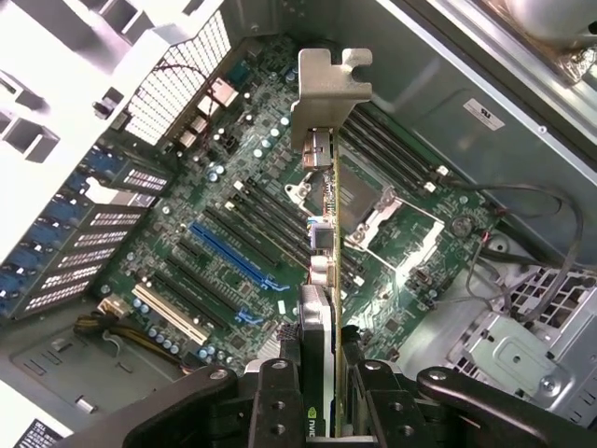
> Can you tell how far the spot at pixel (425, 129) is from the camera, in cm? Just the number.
34.5
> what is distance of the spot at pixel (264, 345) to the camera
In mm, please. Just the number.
366
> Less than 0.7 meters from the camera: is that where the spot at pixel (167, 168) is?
yes
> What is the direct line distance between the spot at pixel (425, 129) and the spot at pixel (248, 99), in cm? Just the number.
17.3
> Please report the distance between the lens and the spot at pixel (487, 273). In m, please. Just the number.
0.394
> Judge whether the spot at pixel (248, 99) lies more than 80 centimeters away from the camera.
no
